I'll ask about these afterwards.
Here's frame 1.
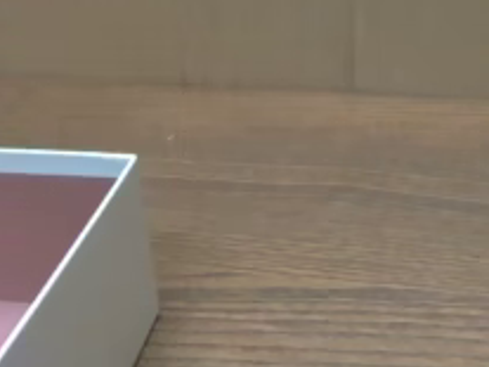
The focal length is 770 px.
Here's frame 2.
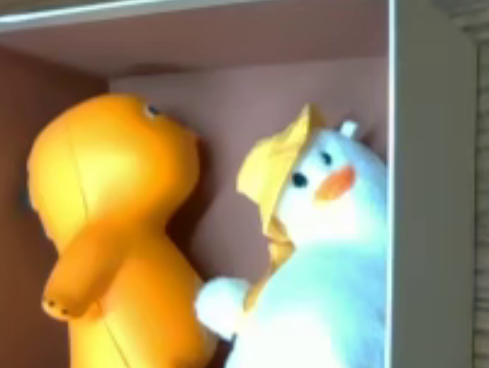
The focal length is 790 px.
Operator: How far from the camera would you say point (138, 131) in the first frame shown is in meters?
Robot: 0.596 m
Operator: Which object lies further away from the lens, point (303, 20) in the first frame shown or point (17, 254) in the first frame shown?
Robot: point (303, 20) in the first frame shown
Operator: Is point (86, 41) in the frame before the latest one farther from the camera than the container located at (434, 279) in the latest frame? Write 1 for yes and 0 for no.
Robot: 1
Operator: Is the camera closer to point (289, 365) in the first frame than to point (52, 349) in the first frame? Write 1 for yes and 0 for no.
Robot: 0
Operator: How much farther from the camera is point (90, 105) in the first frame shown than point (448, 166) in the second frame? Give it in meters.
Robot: 0.367 m
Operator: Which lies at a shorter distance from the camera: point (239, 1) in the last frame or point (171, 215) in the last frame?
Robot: point (239, 1) in the last frame
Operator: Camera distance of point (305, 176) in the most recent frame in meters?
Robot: 0.293 m
